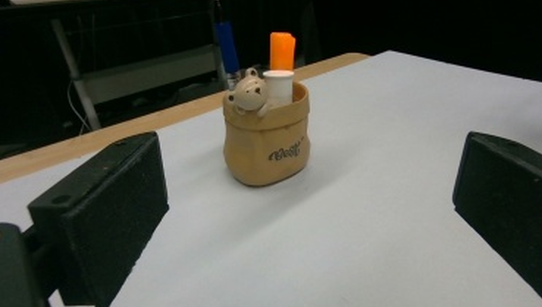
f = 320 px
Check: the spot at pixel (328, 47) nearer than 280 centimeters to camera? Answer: Yes
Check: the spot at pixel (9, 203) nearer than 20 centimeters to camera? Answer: No
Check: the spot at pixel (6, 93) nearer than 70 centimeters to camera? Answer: No
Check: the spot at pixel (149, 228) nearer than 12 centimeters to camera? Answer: Yes
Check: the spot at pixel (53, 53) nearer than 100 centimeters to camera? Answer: No
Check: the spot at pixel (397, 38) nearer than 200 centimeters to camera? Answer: Yes
